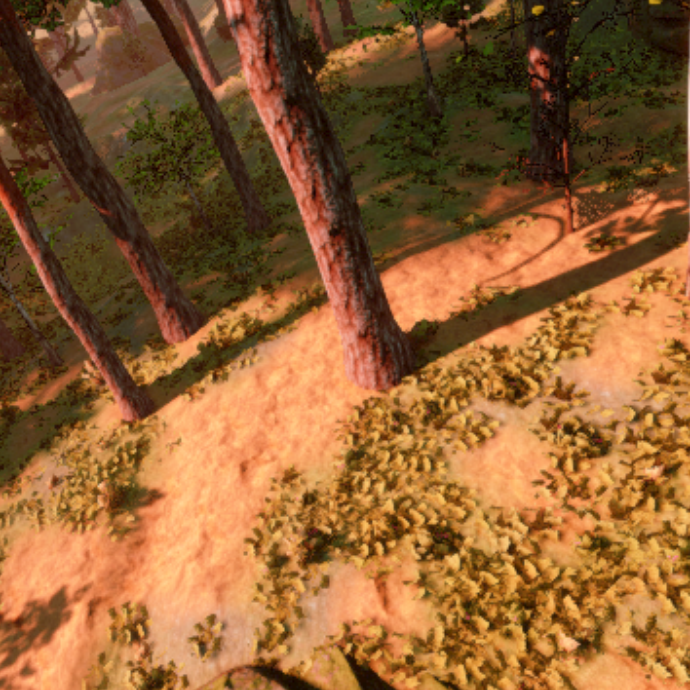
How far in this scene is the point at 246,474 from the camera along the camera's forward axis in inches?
527

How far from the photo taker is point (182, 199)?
3210 centimetres

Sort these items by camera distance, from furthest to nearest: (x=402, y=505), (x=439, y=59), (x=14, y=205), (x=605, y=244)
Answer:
(x=439, y=59), (x=605, y=244), (x=14, y=205), (x=402, y=505)

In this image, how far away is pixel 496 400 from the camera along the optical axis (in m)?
13.1

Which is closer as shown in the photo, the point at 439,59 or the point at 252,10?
the point at 252,10

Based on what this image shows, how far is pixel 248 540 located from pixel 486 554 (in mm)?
4411

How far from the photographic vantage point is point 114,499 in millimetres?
14112

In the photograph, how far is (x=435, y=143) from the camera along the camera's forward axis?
23.2 m

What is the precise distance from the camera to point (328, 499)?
1233cm

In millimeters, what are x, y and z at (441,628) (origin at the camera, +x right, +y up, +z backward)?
(1406, -4398, -9859)

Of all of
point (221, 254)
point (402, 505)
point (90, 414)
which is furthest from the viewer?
point (221, 254)

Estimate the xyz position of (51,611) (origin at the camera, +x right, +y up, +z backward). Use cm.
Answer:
(-621, -562, -1215)

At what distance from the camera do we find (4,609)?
41.1 ft

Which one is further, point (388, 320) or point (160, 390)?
point (160, 390)

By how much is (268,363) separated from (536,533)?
25.5 feet

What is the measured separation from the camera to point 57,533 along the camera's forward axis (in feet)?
45.1

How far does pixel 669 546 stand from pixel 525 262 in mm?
8303

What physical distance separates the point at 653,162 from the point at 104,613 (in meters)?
18.2

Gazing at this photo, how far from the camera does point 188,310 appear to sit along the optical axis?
18.2 meters

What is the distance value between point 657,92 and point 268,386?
616 inches

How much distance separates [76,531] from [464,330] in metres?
10.1

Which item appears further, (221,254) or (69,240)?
(69,240)

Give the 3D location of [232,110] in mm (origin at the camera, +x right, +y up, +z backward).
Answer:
(-6361, 12814, -34014)
